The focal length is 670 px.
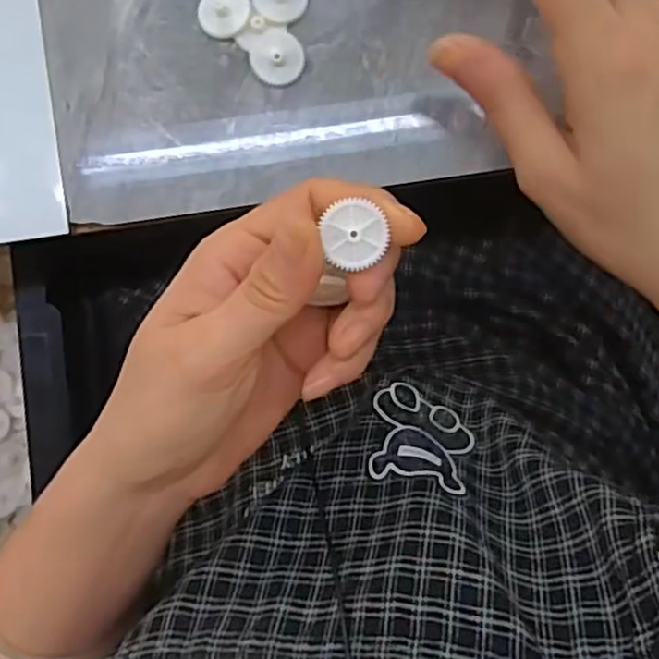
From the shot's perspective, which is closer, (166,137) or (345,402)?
(166,137)

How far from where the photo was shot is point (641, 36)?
191 millimetres

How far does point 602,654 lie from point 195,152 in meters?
0.223

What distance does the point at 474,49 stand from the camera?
21.3 centimetres

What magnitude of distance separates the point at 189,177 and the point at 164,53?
0.172 ft

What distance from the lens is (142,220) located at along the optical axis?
0.909 feet

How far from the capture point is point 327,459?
27.8cm

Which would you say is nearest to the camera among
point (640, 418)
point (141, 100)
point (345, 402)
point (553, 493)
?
point (553, 493)

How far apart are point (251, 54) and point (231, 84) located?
0.015 m

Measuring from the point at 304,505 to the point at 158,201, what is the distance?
0.437 ft

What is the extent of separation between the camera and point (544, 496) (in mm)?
246

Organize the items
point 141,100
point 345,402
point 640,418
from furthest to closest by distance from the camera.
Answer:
point 640,418 → point 345,402 → point 141,100

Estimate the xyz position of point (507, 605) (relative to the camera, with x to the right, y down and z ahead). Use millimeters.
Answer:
(55, 82, 213)

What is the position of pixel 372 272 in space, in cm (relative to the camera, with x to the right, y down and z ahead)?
(1.5, -2.0, 21.5)

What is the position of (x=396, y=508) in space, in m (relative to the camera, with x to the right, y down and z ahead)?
(0.025, 0.062, 0.248)

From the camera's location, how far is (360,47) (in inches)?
10.33

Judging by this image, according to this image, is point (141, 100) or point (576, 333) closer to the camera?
point (141, 100)

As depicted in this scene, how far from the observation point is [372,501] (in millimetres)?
257

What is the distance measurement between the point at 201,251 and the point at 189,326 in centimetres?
2.8

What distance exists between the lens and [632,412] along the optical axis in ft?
1.278

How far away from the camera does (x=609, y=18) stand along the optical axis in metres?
0.189

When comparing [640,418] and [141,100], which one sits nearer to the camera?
[141,100]

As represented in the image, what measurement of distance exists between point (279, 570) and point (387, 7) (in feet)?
0.724
